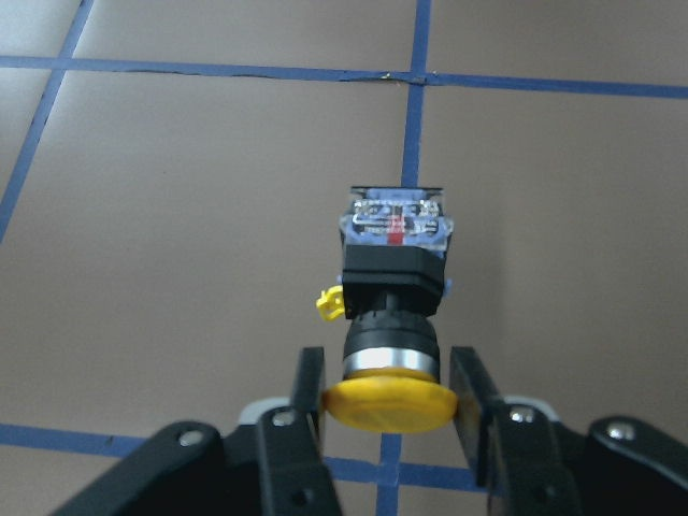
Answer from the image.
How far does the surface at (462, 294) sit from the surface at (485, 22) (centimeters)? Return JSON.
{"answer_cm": 19.5}
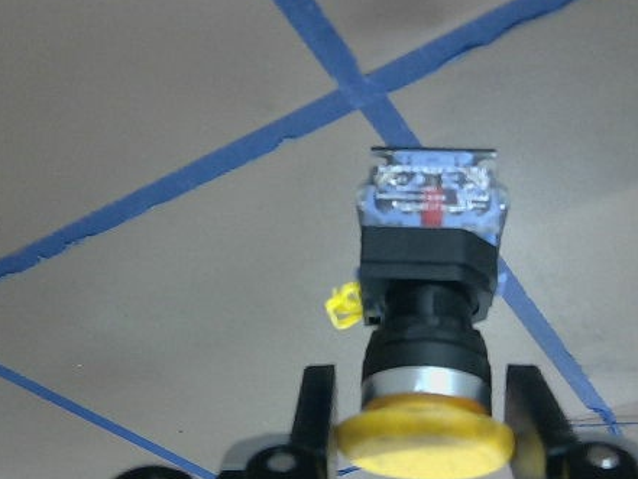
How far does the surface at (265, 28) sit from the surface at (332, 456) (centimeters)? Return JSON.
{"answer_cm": 12.0}
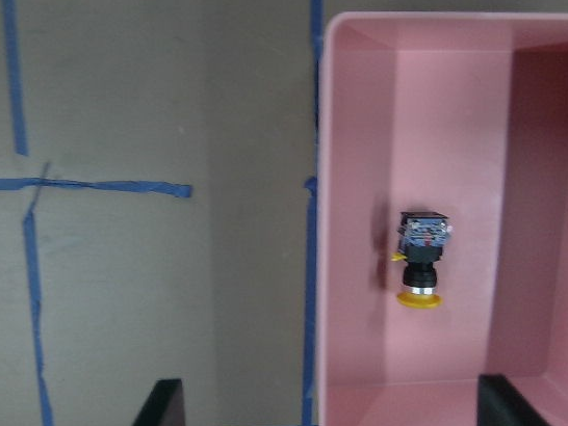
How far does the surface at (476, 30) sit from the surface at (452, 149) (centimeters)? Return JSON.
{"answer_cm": 10.7}
